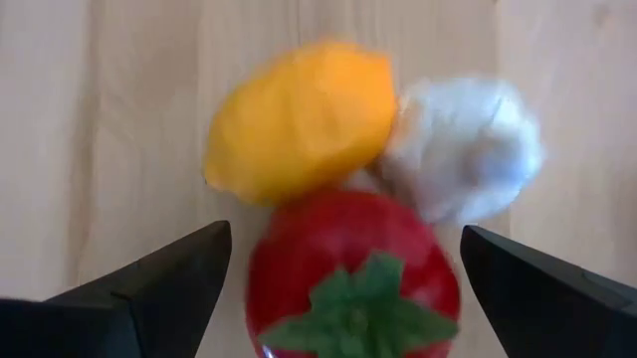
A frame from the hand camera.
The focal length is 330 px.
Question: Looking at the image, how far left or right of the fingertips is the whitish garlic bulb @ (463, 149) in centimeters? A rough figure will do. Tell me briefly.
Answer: Approximately 3 centimetres to the right.

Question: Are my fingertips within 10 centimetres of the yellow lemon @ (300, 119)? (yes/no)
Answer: yes

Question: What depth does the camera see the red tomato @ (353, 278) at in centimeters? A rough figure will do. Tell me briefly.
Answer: Maybe 8 centimetres.

